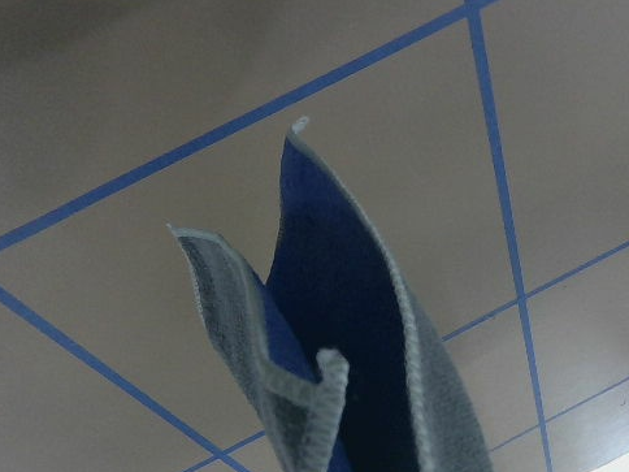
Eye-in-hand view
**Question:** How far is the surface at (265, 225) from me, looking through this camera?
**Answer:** About 49.7 centimetres

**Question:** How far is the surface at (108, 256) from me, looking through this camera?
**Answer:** About 46.7 centimetres

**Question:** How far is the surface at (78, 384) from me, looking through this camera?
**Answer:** About 55.3 centimetres

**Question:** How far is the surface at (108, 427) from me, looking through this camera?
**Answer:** About 61.0 centimetres

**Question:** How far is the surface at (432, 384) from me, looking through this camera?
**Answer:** About 18.2 centimetres

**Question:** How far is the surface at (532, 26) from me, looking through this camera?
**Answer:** About 44.5 centimetres

